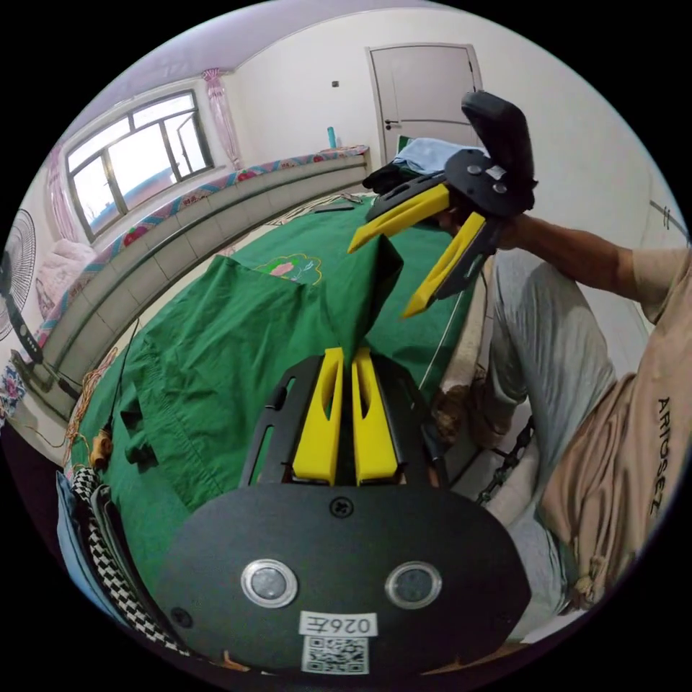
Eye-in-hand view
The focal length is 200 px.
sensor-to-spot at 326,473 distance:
6.1 centimetres
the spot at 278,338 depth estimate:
31.7 centimetres
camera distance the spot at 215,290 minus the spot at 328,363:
31.1 centimetres
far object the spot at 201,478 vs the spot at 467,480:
The spot at 467,480
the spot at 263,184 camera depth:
109.0 centimetres
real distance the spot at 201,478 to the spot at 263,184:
170.5 centimetres
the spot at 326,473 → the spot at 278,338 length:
28.5 centimetres
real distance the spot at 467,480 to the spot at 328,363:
66.9 centimetres
